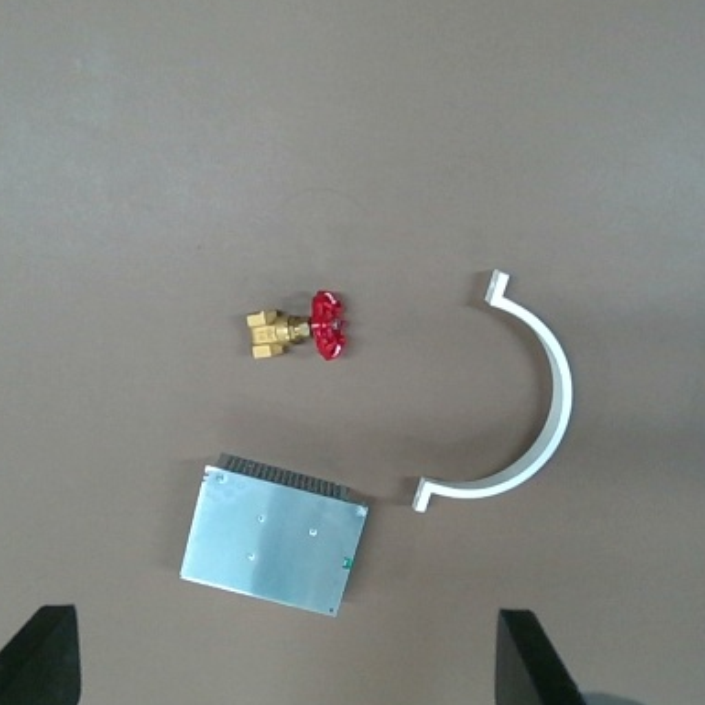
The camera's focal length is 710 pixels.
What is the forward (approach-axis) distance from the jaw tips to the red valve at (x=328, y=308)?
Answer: 36.4 cm.
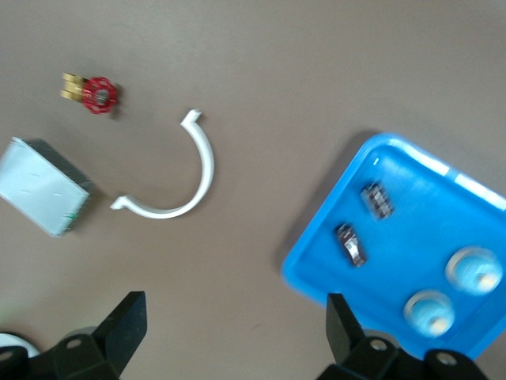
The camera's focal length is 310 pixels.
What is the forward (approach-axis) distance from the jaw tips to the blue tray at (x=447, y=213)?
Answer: 28.1 cm.
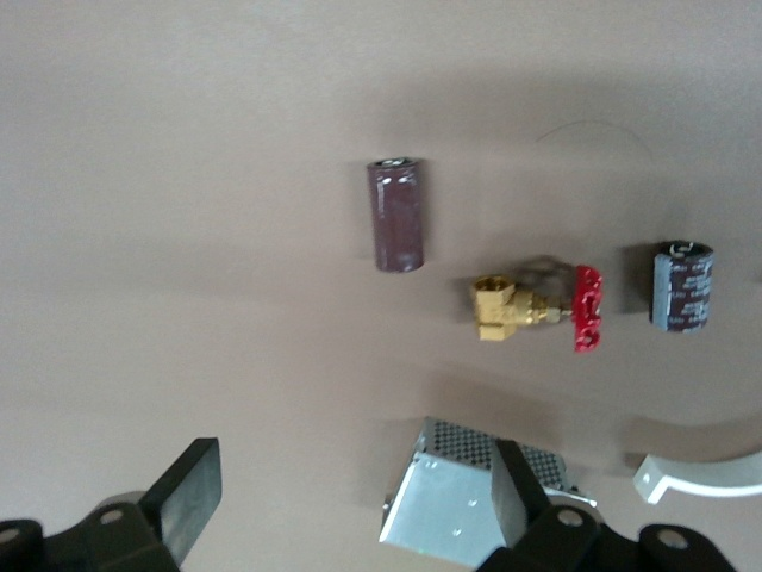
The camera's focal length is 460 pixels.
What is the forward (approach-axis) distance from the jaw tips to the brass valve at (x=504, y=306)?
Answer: 11.5 cm.
